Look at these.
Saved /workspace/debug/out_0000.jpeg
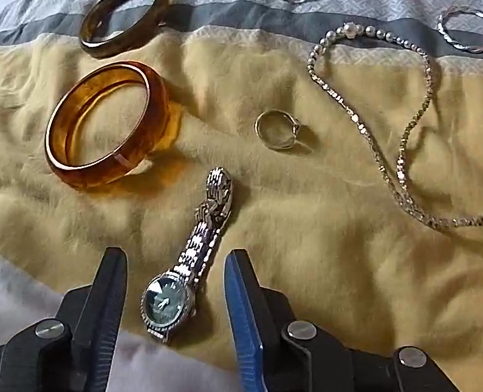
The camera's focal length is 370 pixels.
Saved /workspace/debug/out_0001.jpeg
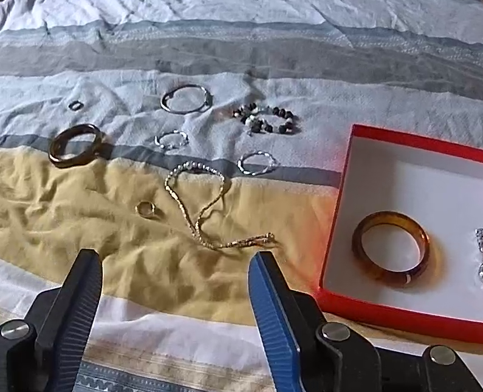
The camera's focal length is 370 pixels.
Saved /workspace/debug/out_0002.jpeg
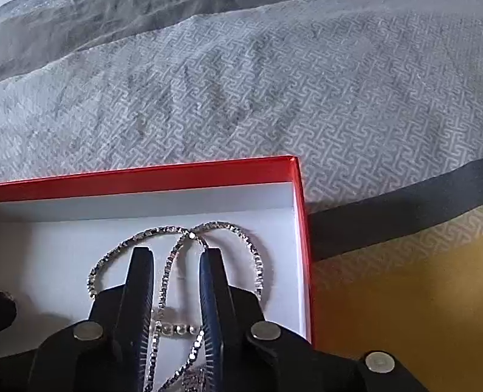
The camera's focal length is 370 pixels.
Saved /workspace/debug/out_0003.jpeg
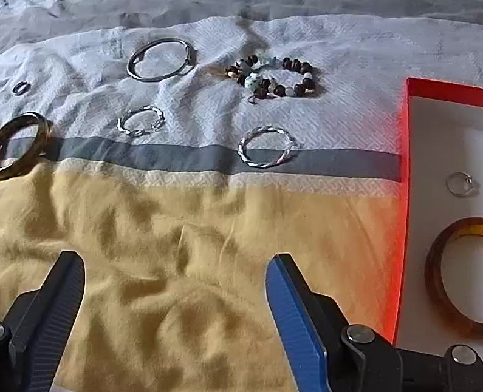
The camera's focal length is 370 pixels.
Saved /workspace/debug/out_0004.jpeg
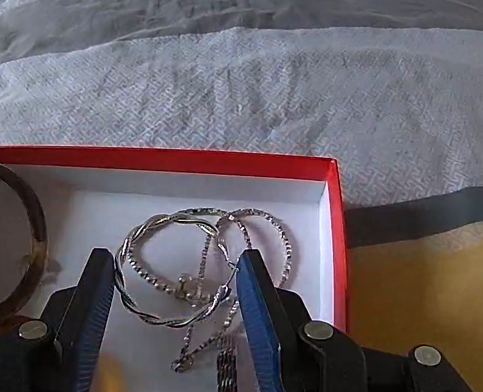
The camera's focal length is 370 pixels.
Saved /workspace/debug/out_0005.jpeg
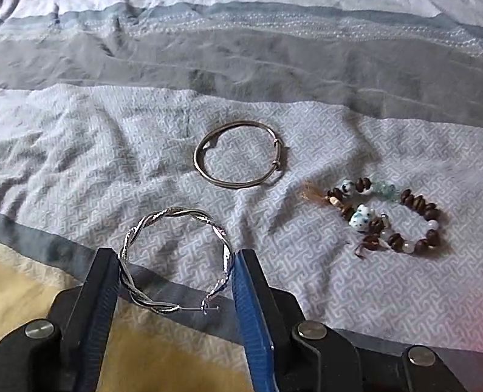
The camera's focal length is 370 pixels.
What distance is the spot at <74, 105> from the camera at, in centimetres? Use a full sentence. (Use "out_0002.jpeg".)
Seen from the camera, the spot at <74, 105> lies at a depth of 23.8 cm.
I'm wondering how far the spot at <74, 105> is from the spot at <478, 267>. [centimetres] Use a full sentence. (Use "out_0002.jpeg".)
The estimated distance from the spot at <74, 105> to the spot at <478, 267> is 26.2 cm.
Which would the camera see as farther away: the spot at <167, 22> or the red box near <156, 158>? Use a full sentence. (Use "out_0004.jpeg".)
Measured from the camera, the farther of the spot at <167, 22> and the red box near <156, 158> is the spot at <167, 22>.
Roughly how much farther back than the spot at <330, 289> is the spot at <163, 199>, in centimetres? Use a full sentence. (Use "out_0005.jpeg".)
Seen from the camera, the spot at <163, 199> lies further off than the spot at <330, 289> by about 5.4 cm.
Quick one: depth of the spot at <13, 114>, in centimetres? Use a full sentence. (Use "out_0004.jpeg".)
Measured from the camera, the spot at <13, 114> is 25.2 cm away.
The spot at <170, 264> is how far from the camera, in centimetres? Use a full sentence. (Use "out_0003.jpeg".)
As far as I can tell, the spot at <170, 264> is 22.6 cm from the camera.
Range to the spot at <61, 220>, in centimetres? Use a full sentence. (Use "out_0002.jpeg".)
The depth at the spot at <61, 220> is 19.0 cm.
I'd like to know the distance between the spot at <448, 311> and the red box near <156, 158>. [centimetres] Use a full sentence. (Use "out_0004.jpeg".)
The estimated distance from the red box near <156, 158> to the spot at <448, 311> is 17.0 cm.
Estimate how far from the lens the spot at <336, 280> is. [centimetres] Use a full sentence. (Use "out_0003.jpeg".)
The range from the camera to the spot at <336, 280> is 20.6 cm.
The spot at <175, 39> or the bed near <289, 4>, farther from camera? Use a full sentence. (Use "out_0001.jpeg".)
Of the pair the spot at <175, 39> and the bed near <289, 4>, the one farther out is the bed near <289, 4>.
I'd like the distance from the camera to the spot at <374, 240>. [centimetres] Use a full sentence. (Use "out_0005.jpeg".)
Measured from the camera, the spot at <374, 240> is 22.5 cm away.
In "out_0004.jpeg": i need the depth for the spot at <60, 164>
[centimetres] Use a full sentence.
The estimated depth of the spot at <60, 164> from the camera is 19.3 cm.
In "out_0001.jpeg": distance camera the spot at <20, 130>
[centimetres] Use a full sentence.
From where the picture was taken, the spot at <20, 130> is about 47.3 cm away.
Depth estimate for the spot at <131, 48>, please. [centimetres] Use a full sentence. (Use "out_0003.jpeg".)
Along the camera's viewing axis, the spot at <131, 48> is 37.5 cm out.
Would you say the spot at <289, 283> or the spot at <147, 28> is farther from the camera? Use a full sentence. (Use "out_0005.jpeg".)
Of the spot at <289, 283> and the spot at <147, 28>, the one farther from the camera is the spot at <147, 28>.
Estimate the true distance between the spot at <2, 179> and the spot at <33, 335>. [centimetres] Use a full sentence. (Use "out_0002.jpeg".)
A straight line from the spot at <2, 179> to the spot at <33, 335> would be 11.4 cm long.
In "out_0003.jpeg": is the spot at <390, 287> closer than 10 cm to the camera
no
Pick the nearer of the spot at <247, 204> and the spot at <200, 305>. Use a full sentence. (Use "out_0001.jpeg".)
Weighing the spot at <247, 204> against the spot at <200, 305> for camera distance, the nearer is the spot at <200, 305>.
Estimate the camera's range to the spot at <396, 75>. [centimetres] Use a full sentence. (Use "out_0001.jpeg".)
The spot at <396, 75> lies at roughly 52.5 cm from the camera.
